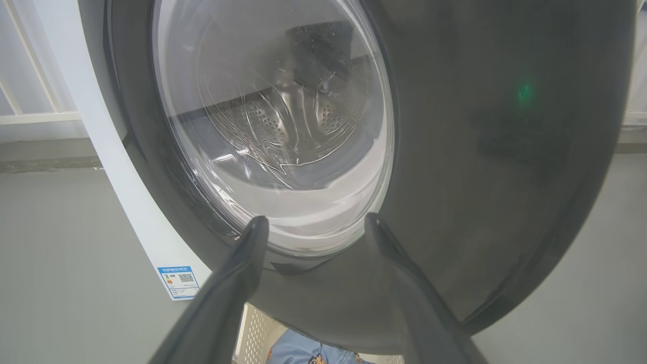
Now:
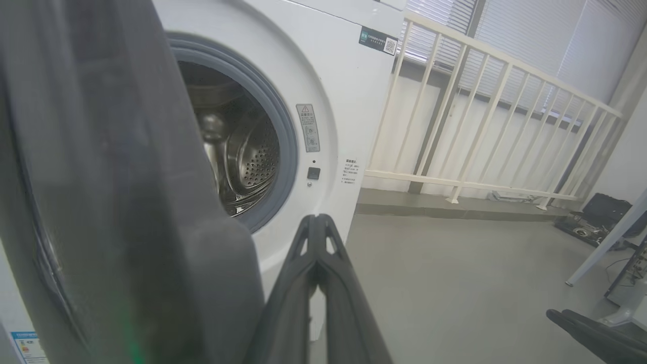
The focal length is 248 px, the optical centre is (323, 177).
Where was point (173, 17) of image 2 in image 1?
out of view
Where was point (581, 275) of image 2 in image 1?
out of view
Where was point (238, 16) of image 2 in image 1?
out of view
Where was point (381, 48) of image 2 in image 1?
out of view
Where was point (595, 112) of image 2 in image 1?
out of view
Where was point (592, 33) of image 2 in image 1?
out of view
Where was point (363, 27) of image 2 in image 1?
out of view
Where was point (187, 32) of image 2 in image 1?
out of view
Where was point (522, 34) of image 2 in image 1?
out of view
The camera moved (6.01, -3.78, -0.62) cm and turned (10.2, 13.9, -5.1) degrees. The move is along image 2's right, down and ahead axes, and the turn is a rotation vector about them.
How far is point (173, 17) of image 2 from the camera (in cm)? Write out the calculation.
Match in image 1: out of view, so can't triangulate
Estimated depth ≈ 28.4 cm
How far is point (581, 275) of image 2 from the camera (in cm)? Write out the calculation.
Match in image 1: out of view, so can't triangulate
Estimated depth ≈ 102.1 cm
